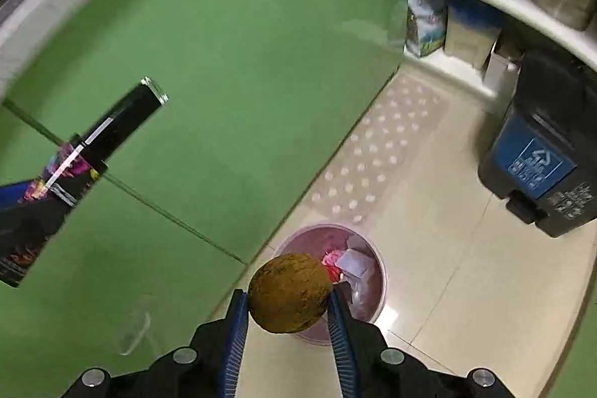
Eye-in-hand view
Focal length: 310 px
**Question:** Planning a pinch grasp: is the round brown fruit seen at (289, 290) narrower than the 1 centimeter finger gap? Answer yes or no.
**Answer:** No

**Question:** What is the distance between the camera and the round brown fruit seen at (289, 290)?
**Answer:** It's 11.3 centimeters away.

